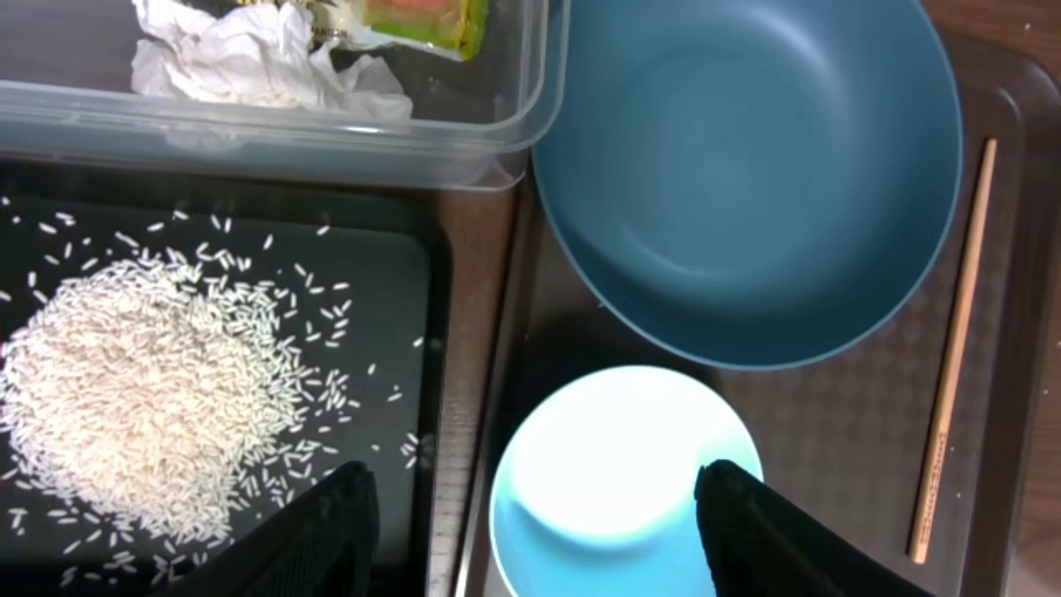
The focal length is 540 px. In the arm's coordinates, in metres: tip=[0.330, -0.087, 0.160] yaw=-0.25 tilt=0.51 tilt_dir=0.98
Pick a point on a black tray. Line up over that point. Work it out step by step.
Black tray: pixel (382, 251)
Where the gripper would land: (468, 375)
Gap right in the image ≈ -0.041 m
Gap up in the image ≈ 0.059 m
Image right, in the arm's axes = (cos(yaw), sin(yaw)) = (cos(-0.25), sin(-0.25)) = (0.969, -0.247)
Image up, in the arm's axes = (-sin(yaw), cos(yaw)) = (0.247, 0.969)
Move = gap right · image right + gap up · image up = -0.041 · (0.969, -0.247) + 0.059 · (0.247, 0.969) = (-0.025, 0.067) m
Goal = tip + move = (0.330, -0.087) + (-0.025, 0.067) = (0.305, -0.020) m
Length of the move = √((-0.025)² + 0.067²) = 0.072 m
Lined up before the move (within 0.02 m)? 0.072 ≥ 0.02, so no
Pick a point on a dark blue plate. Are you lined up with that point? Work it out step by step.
Dark blue plate: pixel (750, 150)
Where the gripper would land: (468, 375)
Gap right in the image ≈ 0.146 m
Gap up in the image ≈ 0.116 m
Image right, in the arm's axes = (cos(yaw), sin(yaw)) = (cos(-0.25), sin(-0.25)) = (0.969, -0.247)
Image up, in the arm's axes = (-sin(yaw), cos(yaw)) = (0.247, 0.969)
Move = gap right · image right + gap up · image up = 0.146 · (0.969, -0.247) + 0.116 · (0.247, 0.969) = (0.170, 0.076) m
Goal = tip + move = (0.330, -0.087) + (0.170, 0.076) = (0.500, -0.011) m
Length of the move = √(0.170² + 0.076²) = 0.186 m
Lined up (within 0.02 m)? 0.186 ≥ 0.02, so no
